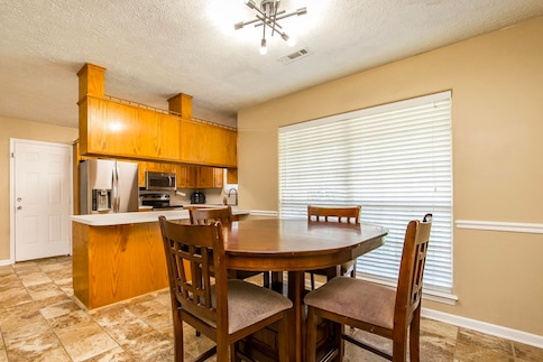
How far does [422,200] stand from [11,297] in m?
4.36

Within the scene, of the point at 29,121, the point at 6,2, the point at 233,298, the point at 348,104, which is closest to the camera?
the point at 233,298

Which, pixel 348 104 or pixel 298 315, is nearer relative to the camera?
pixel 298 315

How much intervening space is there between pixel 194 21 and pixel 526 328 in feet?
11.1

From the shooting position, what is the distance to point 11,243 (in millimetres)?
3849

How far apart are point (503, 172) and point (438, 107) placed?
0.74 meters

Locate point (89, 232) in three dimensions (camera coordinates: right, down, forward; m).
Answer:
(-1.76, 0.50, 2.38)

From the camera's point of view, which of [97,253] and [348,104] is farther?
[348,104]

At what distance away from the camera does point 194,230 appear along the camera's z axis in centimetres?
108

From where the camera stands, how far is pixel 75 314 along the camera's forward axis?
227cm

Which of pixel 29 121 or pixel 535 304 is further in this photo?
pixel 29 121

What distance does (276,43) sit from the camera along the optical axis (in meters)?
2.47

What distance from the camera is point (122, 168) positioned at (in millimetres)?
3689

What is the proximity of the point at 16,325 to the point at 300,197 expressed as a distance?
123 inches

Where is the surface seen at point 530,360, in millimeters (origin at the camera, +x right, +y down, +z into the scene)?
(1700, 1212, 2003)

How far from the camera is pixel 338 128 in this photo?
328cm

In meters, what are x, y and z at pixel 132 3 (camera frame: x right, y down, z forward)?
(-0.96, -1.20, 1.82)

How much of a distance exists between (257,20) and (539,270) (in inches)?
108

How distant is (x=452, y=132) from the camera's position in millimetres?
2618

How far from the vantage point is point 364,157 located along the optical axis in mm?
3085

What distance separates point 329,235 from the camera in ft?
5.65

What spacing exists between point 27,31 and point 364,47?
2.77 metres

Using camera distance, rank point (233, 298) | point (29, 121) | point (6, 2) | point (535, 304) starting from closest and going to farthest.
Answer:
point (233, 298)
point (6, 2)
point (535, 304)
point (29, 121)
